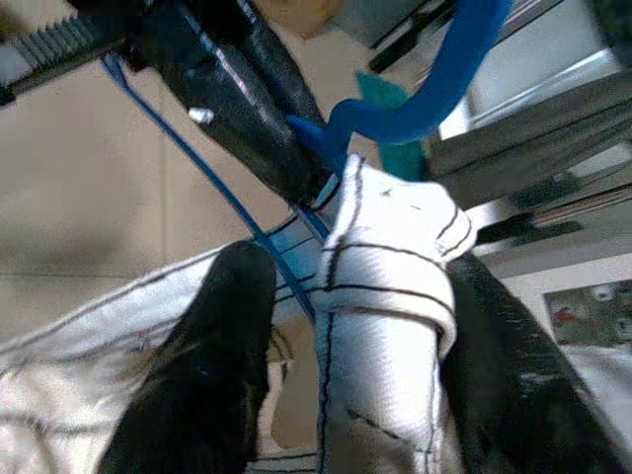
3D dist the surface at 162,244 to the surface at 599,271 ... 1.043 m
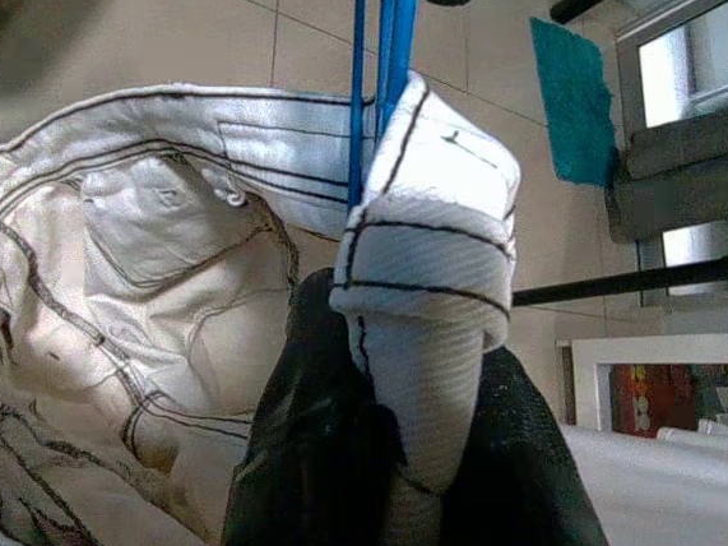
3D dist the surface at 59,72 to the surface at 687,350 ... 1.273 m
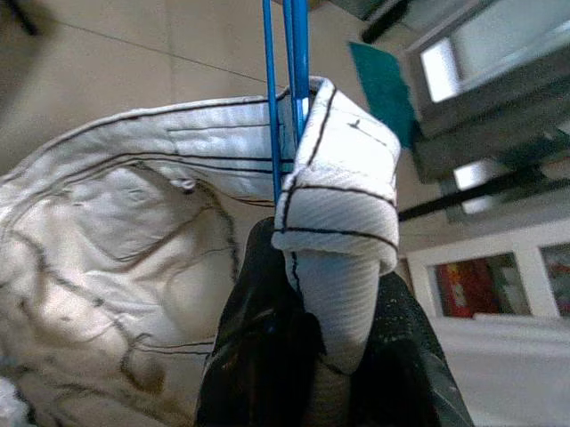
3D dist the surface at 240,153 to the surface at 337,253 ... 0.066 m
